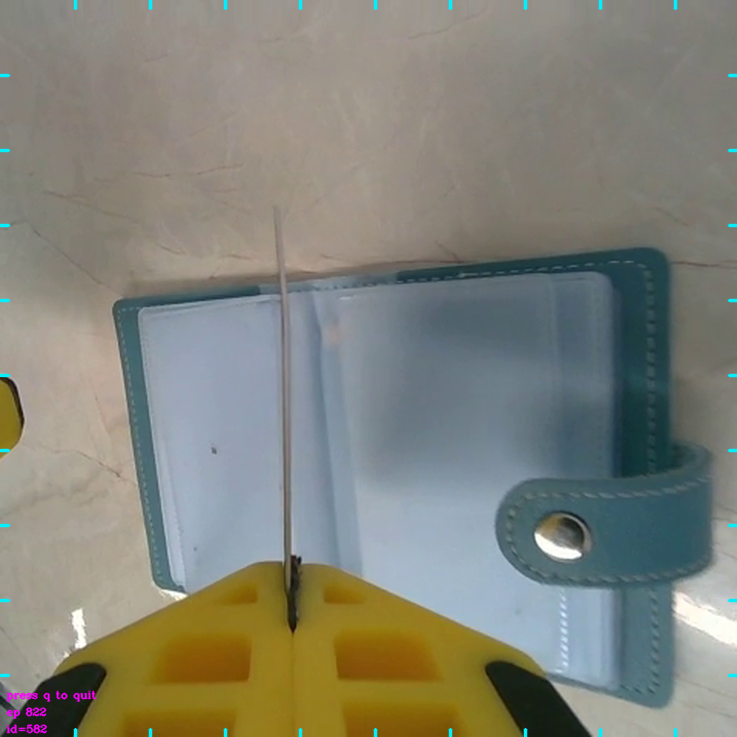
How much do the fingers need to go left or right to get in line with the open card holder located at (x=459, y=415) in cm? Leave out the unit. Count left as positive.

-4.1

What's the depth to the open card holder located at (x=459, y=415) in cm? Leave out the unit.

14.5

